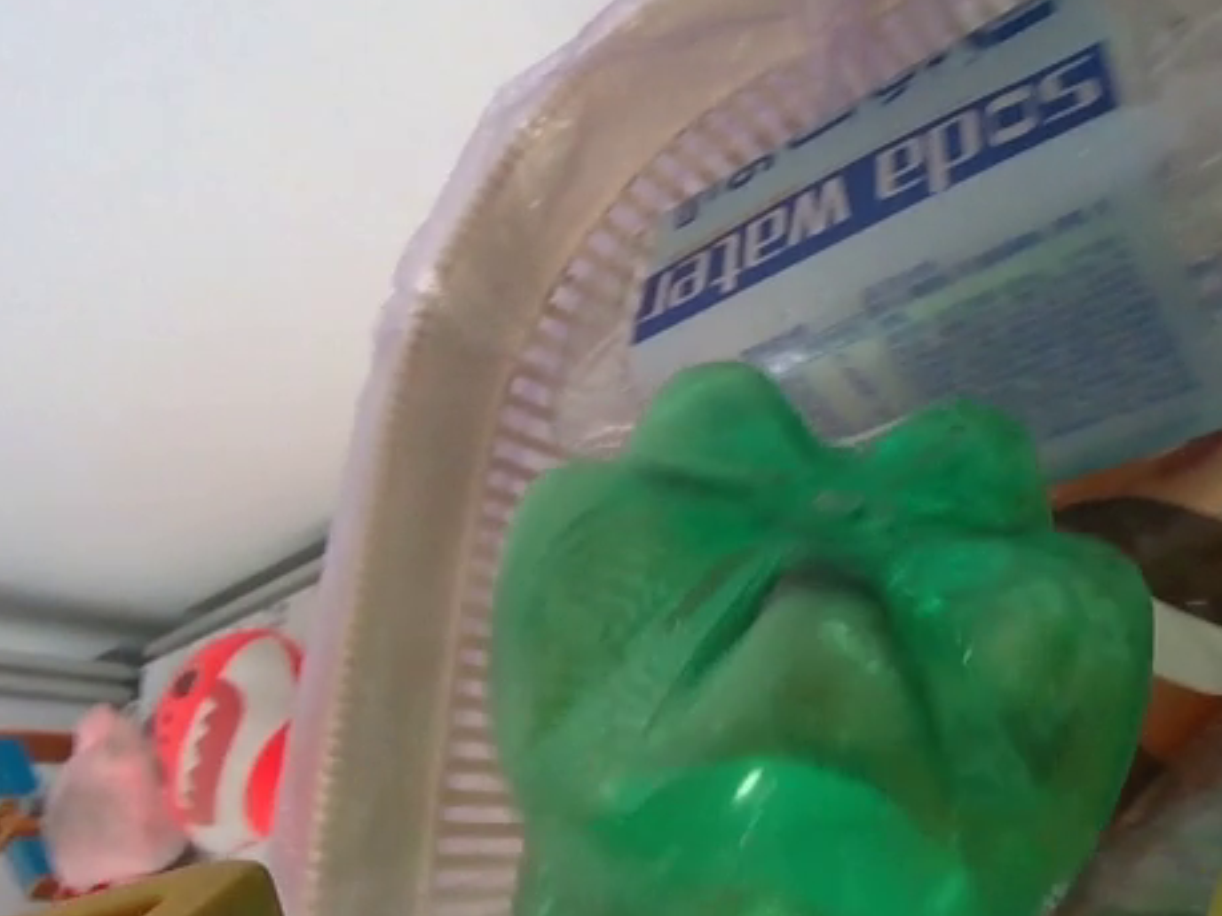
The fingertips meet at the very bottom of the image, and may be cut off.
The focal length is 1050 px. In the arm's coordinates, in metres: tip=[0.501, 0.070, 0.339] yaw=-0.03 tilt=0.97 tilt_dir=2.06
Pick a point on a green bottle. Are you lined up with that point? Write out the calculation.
Green bottle: at (818, 690)
Where the gripper would land, going straight down: (1060, 904)
Offset right in the picture ≈ 0.005 m (measured parallel to the ground, though from here the point appears left of the landing spot)
Offset up in the picture ≈ 0.019 m
Picture right, in the arm's axes = (cos(yaw), sin(yaw)) = (cos(-0.03), sin(-0.03)) = (1.000, -0.030)
Picture up, in the arm's axes = (-sin(yaw), cos(yaw)) = (0.030, 1.000)
Move = offset right * picture right + offset up * picture up = 0.005 * (1.000, -0.030) + 0.019 * (0.030, 1.000) = (0.006, 0.019) m
New position = tip + move = (0.501, 0.070) + (0.006, 0.019) = (0.507, 0.089) m
Distance to move = sqrt(0.006^2 + 0.019^2) = 0.01992 m
Lined up (within 0.02 m)? 0.01992 < 0.02, so yes
